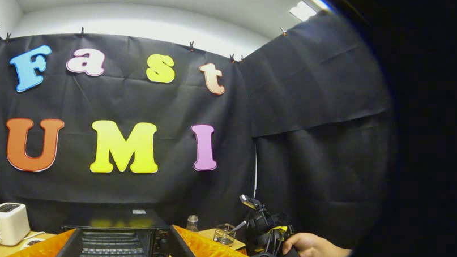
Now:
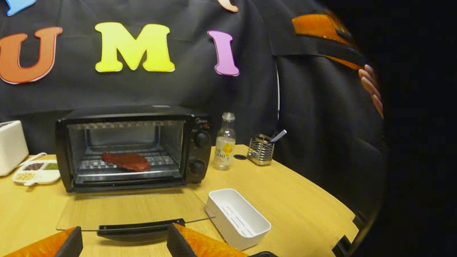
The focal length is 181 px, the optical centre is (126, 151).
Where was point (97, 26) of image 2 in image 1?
[93, 124]
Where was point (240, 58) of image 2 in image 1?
[220, 147]
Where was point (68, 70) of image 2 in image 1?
[67, 166]
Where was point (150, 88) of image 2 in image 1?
[135, 187]
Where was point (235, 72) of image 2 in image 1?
[212, 166]
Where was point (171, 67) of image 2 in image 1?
[155, 168]
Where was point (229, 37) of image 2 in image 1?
[211, 128]
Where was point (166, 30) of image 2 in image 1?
[153, 129]
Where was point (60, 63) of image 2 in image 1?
[60, 158]
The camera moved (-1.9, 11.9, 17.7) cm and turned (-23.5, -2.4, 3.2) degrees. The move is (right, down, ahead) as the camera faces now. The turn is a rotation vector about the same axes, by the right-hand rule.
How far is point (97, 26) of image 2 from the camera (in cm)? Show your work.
Match in image 1: (93, 124)
Lens distortion: too large to triangulate
Depth: about 58.9 cm
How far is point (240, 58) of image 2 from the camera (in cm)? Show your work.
Match in image 1: (220, 147)
Lens distortion: too large to triangulate
Depth: about 66.5 cm
